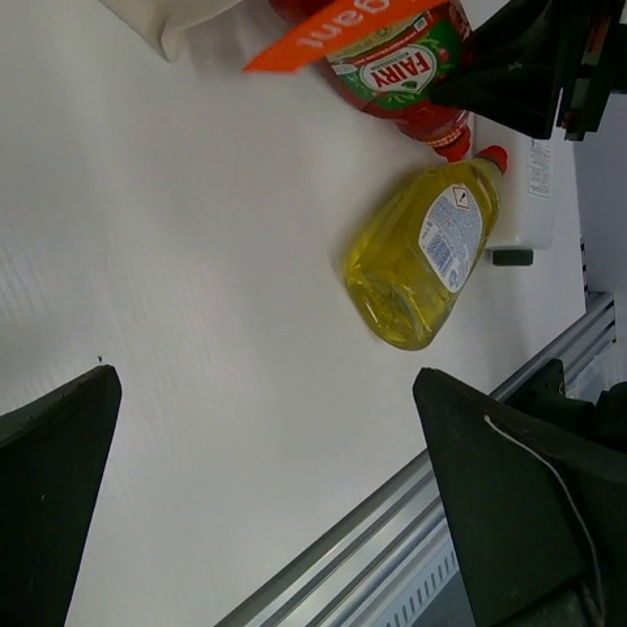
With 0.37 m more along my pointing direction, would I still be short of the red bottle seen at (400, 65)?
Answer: no
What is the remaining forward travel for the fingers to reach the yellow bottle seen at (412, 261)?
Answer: Approximately 0.180 m.
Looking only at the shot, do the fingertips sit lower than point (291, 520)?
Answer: No.
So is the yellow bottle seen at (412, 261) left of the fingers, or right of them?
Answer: right
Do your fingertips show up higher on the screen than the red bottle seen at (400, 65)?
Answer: No.
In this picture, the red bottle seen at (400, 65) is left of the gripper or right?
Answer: right
